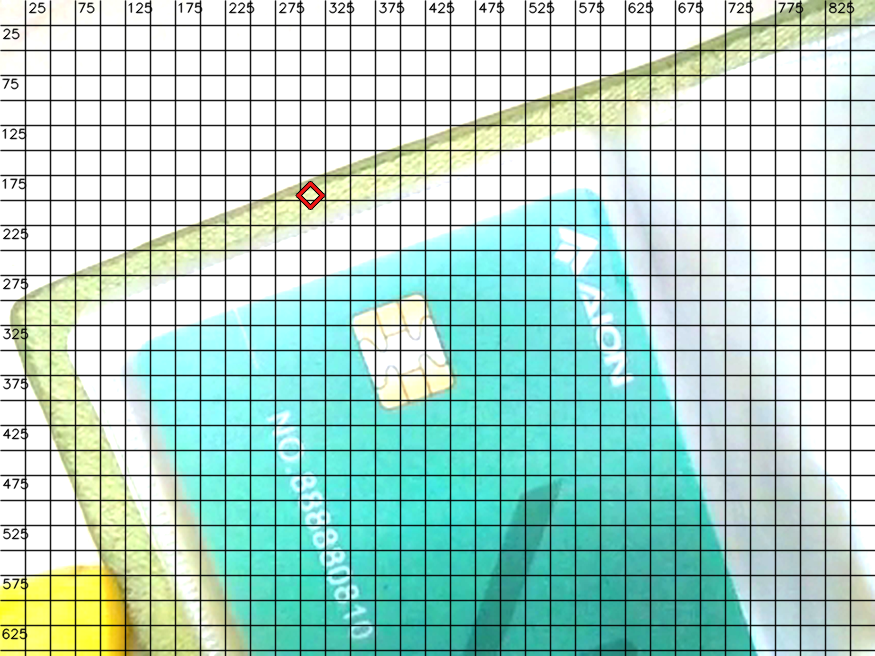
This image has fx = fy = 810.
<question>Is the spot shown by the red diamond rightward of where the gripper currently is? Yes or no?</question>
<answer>no</answer>
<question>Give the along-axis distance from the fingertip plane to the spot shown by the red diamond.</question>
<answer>2.6 cm from the fingertips.</answer>
